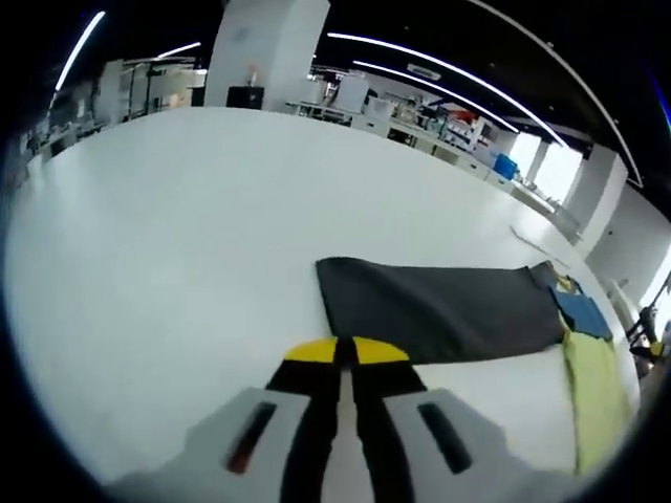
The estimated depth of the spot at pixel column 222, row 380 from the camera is 3.6 inches.
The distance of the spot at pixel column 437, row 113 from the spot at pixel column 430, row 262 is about 255.0 inches.
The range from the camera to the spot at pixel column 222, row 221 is 8.0 inches.
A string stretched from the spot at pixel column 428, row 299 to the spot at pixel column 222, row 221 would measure 8.3 inches.
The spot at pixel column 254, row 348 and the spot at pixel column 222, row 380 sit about 1.2 inches from each other.
